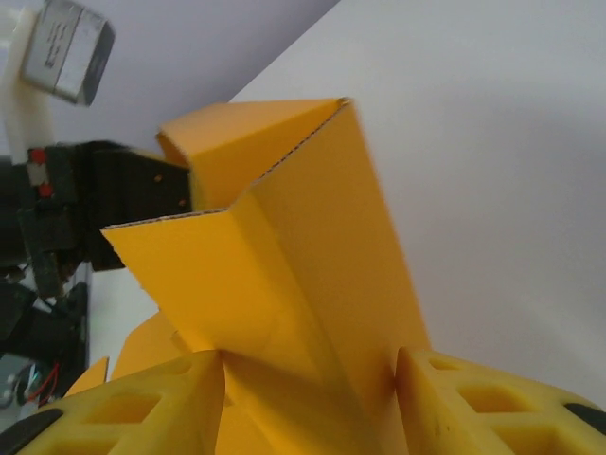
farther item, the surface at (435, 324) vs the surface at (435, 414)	the surface at (435, 324)
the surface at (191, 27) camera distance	59 cm
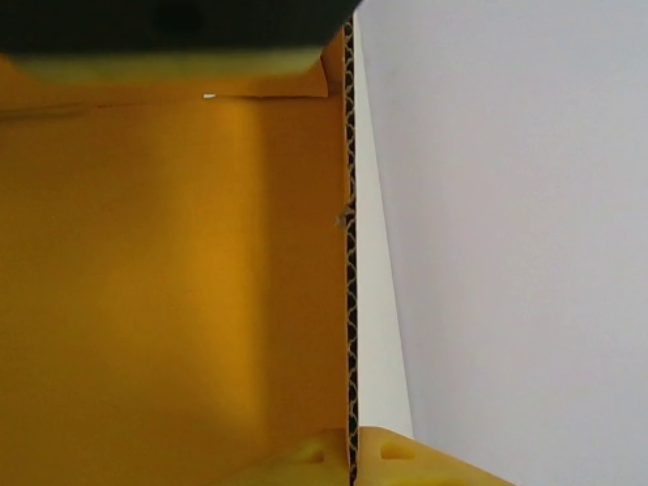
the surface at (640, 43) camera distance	38 cm
